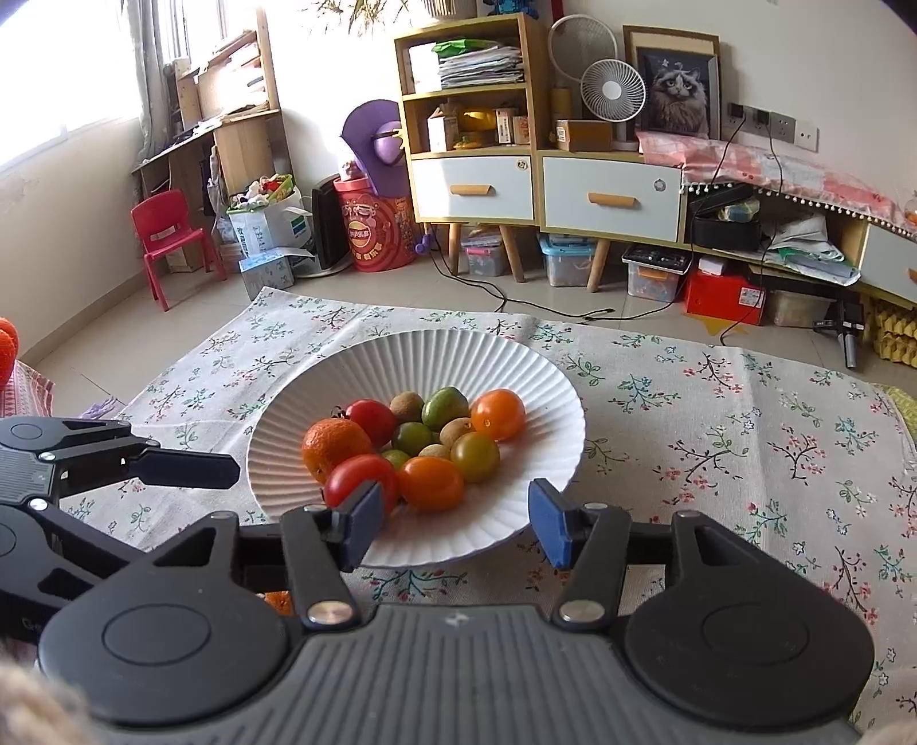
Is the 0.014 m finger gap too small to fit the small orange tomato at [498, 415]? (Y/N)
Y
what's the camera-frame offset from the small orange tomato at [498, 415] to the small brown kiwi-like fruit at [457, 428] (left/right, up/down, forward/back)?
left 0.024 m; down 0.009 m; forward 0.016 m
